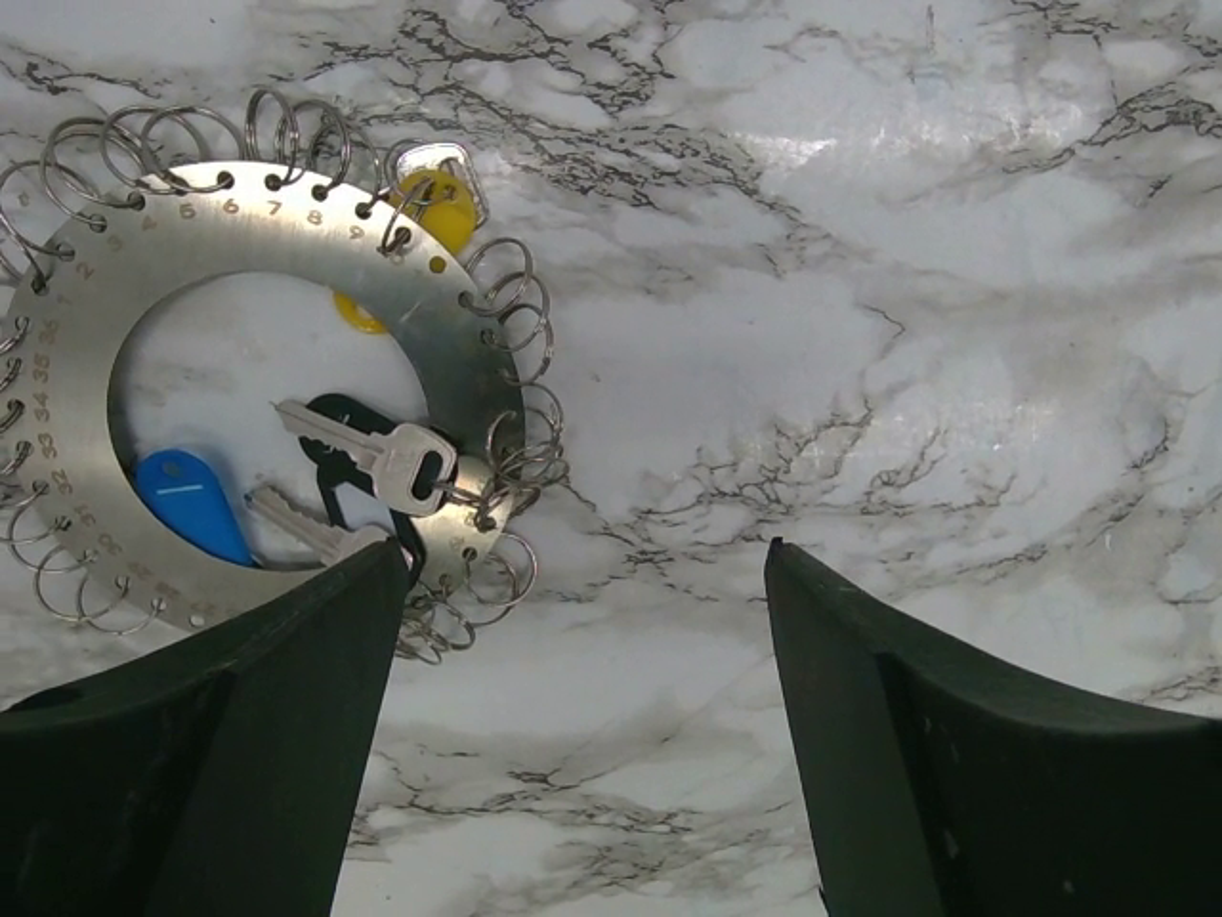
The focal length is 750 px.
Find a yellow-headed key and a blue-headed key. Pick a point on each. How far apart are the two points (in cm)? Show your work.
Yellow-headed key: at (430, 209), depth ≈ 19.7 cm
Blue-headed key: at (188, 501), depth ≈ 21.0 cm
Difference across the image ≈ 10.6 cm
Depth difference = 21.0 - 19.7 = 1.3 cm
Distance = √(difference across the image² + depth difference²) = √(10.6² + 1.3²) = 10.7 cm
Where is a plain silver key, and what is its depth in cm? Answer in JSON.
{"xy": [384, 457], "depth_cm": 21.2}
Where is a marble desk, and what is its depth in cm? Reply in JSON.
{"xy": [860, 287], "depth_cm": 21.8}
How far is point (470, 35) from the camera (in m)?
0.189
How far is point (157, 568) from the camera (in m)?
0.216
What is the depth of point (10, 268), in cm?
19.6
